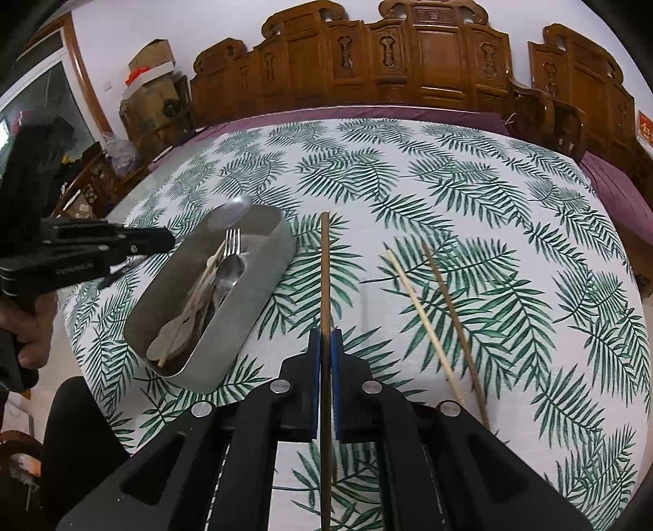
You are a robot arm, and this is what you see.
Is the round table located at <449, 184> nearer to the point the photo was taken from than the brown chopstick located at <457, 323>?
No.
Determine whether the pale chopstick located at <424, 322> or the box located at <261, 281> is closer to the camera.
The pale chopstick.
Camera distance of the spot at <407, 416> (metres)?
About 0.064 m.
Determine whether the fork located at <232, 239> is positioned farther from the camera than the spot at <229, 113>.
No.
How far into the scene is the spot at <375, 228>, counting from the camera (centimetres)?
About 29.4 cm.
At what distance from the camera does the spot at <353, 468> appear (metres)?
About 0.146 m.
